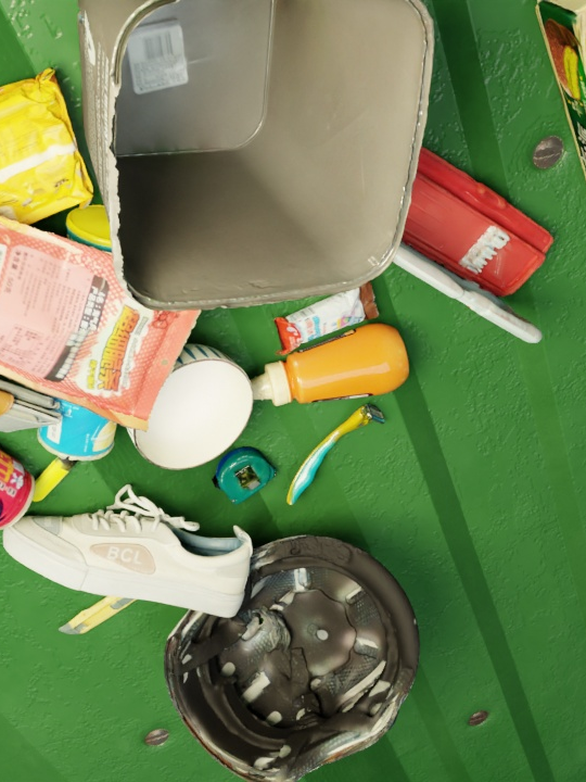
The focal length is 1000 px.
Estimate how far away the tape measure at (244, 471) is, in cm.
100.0
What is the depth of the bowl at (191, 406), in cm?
89.4
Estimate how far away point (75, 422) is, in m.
0.800
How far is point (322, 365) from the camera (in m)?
0.901
